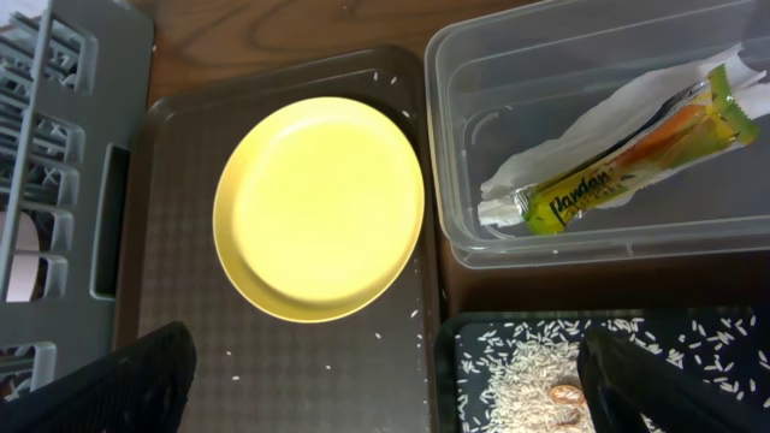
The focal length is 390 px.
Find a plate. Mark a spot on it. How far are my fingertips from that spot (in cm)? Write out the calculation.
Where the fingertips would meet: at (380, 358), depth ≈ 9.5 cm
Plate: at (319, 202), depth ≈ 33.3 cm
Ahead = object depth - fingertip depth = 33.3 - 9.5 = 23.8 cm
Right of the fingertips ≈ -5.3 cm
Down from the fingertips ≈ -4.5 cm
Distance = √(ahead² + right² + down²) = √(23.8² + (-5.3)² + (-4.5)²) = 24.8 cm
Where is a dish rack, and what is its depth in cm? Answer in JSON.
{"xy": [76, 52], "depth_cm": 36.4}
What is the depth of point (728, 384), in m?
0.235
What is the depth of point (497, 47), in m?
0.229
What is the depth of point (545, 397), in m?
0.255
